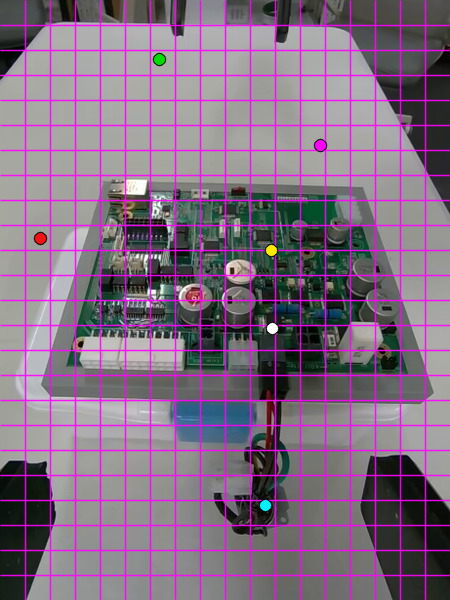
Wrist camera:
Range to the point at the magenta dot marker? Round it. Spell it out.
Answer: twenty-four inches
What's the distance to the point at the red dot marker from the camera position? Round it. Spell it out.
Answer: eighteen inches
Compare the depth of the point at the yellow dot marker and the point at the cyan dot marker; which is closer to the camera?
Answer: the point at the cyan dot marker
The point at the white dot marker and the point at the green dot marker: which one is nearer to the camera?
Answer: the point at the white dot marker
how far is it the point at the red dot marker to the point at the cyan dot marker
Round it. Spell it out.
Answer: sixteen inches
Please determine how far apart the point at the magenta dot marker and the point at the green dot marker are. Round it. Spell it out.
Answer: seventeen inches
